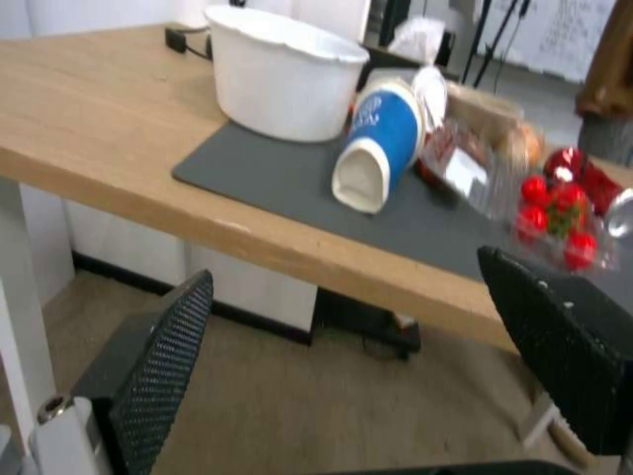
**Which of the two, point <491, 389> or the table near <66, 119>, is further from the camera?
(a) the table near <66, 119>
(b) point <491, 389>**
(b) point <491, 389>

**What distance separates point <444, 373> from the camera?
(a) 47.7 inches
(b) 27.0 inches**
(a) 47.7 inches

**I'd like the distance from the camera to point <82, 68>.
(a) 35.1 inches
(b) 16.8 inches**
(b) 16.8 inches

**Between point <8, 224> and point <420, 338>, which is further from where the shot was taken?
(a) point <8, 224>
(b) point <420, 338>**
(b) point <420, 338>

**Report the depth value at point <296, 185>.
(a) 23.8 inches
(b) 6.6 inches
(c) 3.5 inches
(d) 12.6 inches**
(d) 12.6 inches

